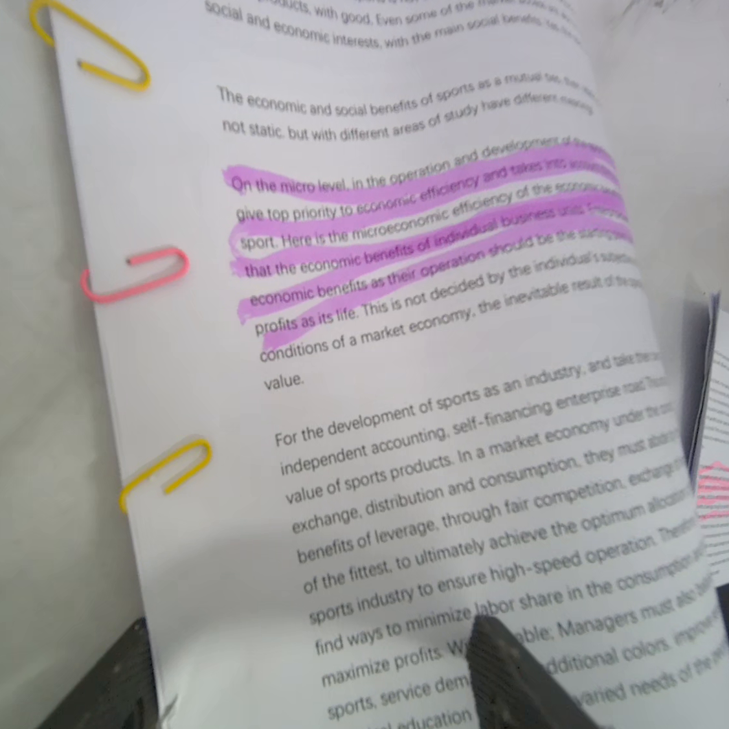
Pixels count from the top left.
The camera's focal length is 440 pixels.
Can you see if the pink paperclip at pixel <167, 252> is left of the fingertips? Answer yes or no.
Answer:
yes
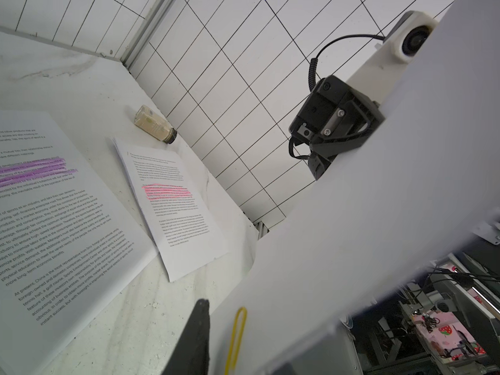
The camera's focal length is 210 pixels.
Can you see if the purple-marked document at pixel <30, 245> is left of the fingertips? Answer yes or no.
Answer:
yes
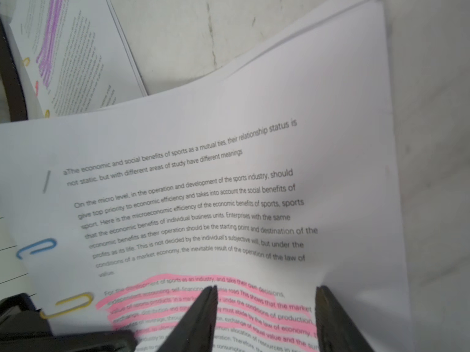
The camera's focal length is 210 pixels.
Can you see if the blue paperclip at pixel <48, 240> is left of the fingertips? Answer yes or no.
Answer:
yes
